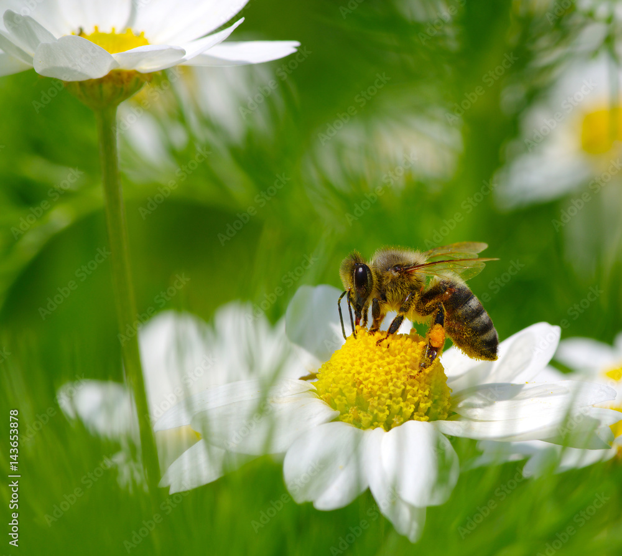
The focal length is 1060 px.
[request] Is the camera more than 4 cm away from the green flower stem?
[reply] yes
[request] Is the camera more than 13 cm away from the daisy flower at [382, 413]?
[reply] no
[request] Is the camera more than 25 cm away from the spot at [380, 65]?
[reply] no
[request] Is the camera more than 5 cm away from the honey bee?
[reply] yes
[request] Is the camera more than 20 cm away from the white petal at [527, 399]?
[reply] no
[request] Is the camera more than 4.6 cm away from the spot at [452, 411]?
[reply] yes
